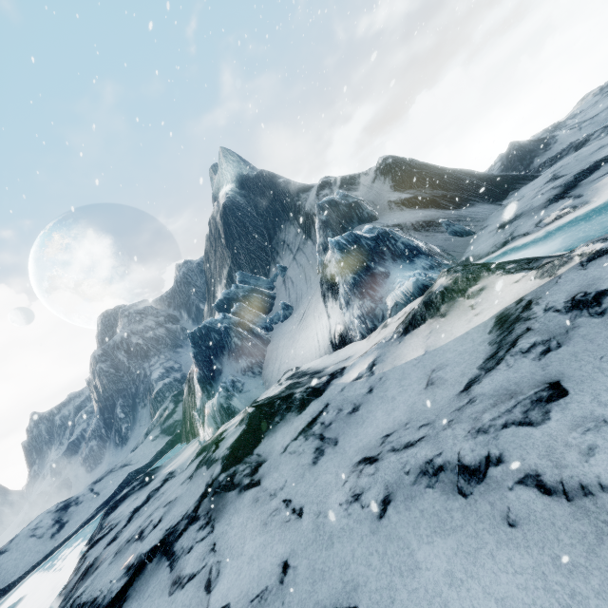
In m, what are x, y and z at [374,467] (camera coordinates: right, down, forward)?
(1.30, 3.01, 5.59)

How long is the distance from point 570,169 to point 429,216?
8.28 m

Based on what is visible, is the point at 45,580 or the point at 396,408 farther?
the point at 45,580

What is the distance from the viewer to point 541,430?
3.90 m

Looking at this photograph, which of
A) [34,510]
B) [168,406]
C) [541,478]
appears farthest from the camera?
[34,510]

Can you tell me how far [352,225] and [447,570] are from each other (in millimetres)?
25605

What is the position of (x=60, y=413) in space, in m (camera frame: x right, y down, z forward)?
(-63.47, 28.58, 79.19)

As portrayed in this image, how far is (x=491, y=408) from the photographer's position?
15.6ft

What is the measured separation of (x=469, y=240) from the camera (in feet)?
64.6

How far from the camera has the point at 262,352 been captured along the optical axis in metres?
24.0

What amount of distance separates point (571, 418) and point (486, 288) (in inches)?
232

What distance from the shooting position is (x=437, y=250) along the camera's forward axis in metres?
19.0

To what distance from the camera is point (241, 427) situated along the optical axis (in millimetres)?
11906

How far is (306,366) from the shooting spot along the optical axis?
18.6 meters

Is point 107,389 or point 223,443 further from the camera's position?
point 107,389

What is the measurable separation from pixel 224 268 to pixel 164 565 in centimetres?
3634

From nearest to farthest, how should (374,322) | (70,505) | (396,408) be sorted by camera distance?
(396,408)
(374,322)
(70,505)

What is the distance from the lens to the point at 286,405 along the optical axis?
11.5 metres

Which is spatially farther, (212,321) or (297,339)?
(212,321)

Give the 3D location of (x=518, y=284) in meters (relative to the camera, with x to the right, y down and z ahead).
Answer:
(5.52, -0.50, 7.84)

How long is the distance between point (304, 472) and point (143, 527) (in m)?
6.75

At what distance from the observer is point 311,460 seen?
755cm

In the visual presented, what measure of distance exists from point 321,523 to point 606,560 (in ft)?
12.7
